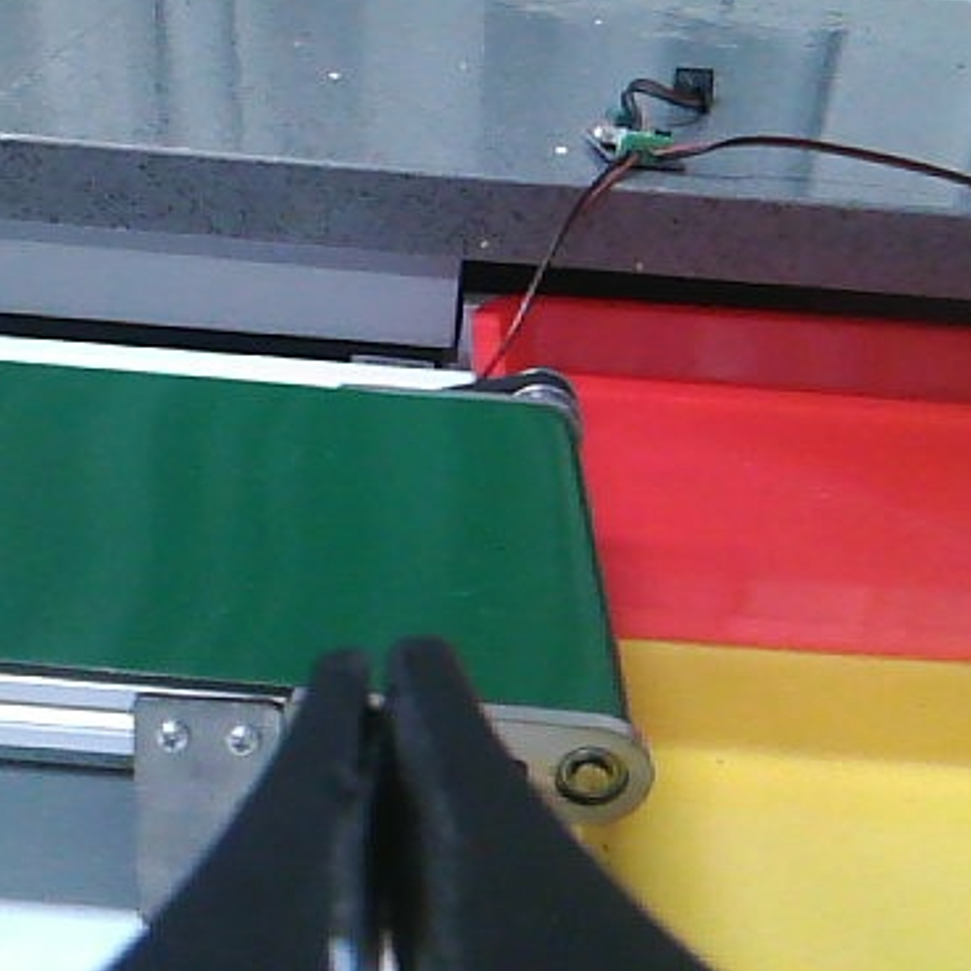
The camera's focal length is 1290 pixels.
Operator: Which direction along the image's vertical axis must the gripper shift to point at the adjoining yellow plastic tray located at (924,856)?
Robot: Down
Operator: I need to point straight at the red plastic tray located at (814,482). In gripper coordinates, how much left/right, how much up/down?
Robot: Right 17.4 cm / down 14.8 cm
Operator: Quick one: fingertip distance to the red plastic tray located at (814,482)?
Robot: Roughly 44.7 cm
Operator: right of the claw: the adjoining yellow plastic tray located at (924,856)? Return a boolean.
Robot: True
